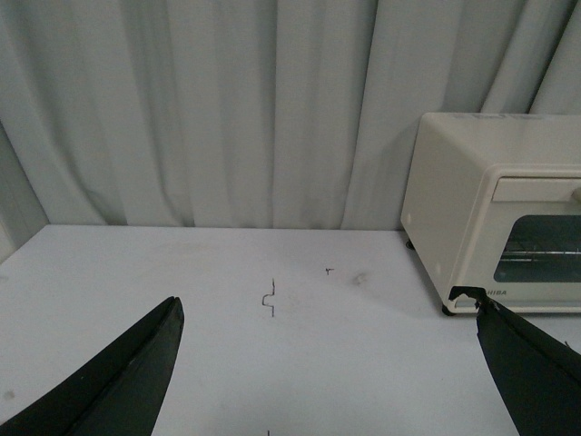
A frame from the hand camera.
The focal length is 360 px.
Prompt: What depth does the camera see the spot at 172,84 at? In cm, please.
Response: approx. 48.0 cm

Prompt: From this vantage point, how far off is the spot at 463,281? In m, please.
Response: approx. 0.394 m

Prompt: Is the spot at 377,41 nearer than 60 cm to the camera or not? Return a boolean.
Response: true

